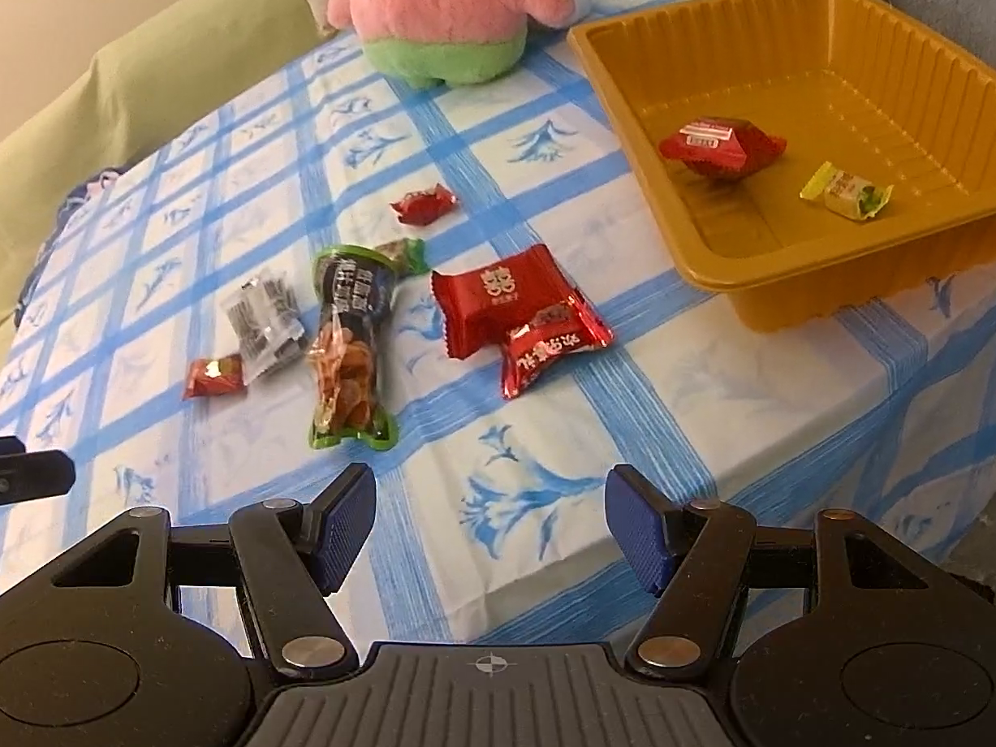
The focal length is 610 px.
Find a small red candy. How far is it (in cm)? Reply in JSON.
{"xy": [424, 203], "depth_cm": 37.5}
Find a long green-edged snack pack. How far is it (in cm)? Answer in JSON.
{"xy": [351, 351], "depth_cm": 28.2}
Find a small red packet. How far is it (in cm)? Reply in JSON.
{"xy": [217, 377], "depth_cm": 33.9}
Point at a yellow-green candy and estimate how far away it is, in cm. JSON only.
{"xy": [847, 192], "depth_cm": 26.1}
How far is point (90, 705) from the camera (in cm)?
4.1
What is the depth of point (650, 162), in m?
0.241
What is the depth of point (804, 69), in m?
0.366
